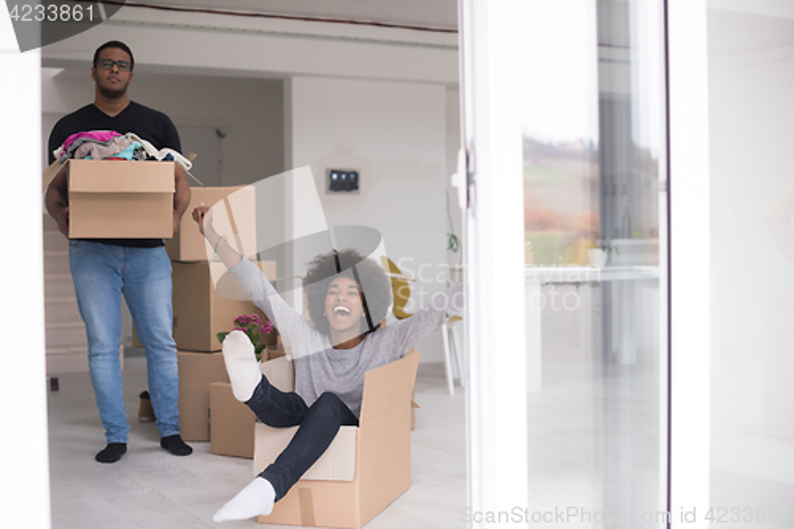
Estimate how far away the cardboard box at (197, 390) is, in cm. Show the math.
Endpoints: (202, 352), (204, 441)
Real size ≈ 35.5 cm
Size in pixels = √((204 - 202)² + (441 - 352)²) = 89 px
Focal length ≈ 720 px
Depth = focal length · real size / size in pixels = 720 · 35.5 / 89 = 287.2 cm
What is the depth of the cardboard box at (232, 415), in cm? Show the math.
Endpoints: (228, 383), (228, 456)
Real size ≈ 26.9 cm
Size in pixels = 456 - 383 = 73 px
Depth = focal length · real size / size in pixels = 720 · 26.9 / 73 = 265.3 cm
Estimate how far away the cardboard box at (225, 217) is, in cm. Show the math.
Endpoints: (165, 242), (256, 242)
Real size ≈ 35.8 cm
Size in pixels = 256 - 165 = 91 px
Depth = focal length · real size / size in pixels = 720 · 35.8 / 91 = 283.3 cm
